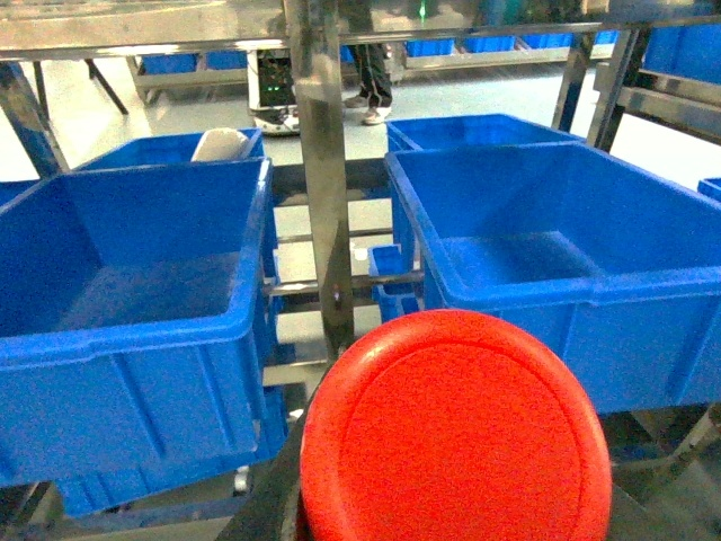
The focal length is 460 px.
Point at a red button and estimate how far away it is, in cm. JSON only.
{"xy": [456, 433], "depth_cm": 6.4}
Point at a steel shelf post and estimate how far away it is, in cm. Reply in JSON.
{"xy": [321, 169], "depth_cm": 43.4}
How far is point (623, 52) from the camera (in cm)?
105.9
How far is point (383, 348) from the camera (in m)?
0.07
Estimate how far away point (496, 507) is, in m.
0.06
